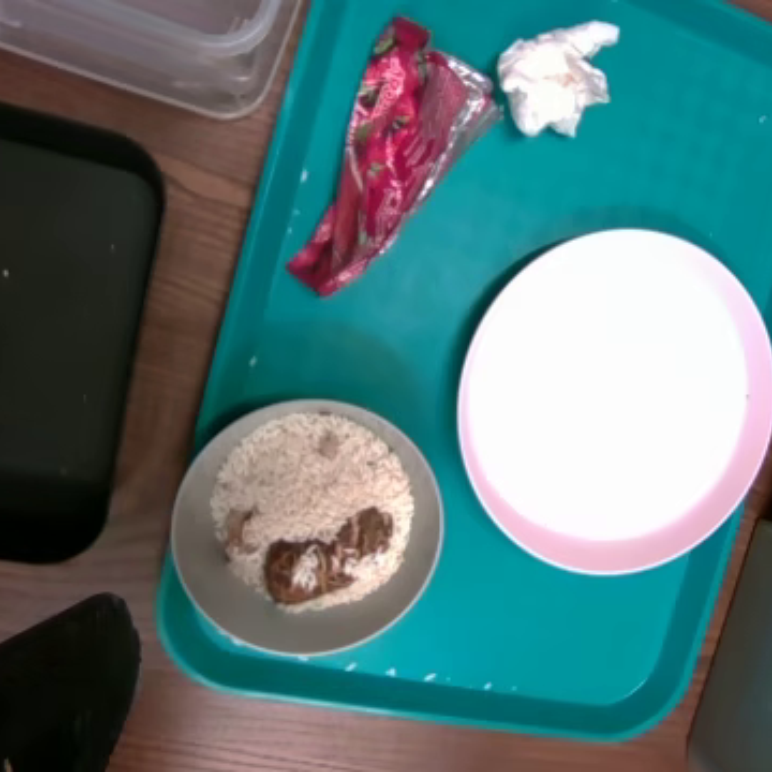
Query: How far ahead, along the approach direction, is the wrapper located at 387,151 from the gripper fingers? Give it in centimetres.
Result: 27.5
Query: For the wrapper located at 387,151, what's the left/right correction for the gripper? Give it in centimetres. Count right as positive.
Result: -4.0
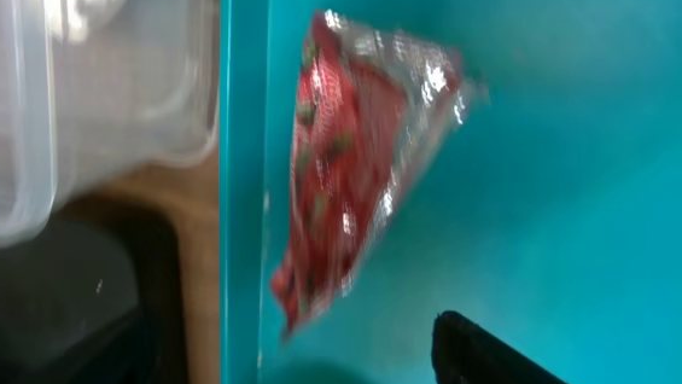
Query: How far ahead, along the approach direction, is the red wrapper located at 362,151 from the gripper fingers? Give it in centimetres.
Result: 7.0
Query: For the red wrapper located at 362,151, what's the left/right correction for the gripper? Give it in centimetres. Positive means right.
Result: 2.6
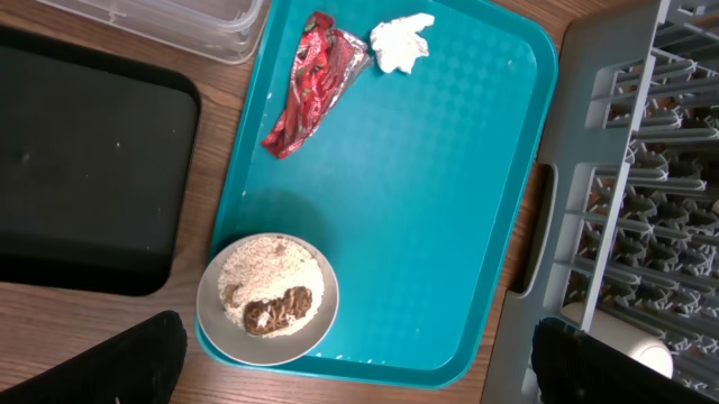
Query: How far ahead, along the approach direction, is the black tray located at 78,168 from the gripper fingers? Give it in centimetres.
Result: 21.9
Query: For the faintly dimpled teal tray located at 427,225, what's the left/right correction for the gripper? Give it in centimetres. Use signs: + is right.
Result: 7.2
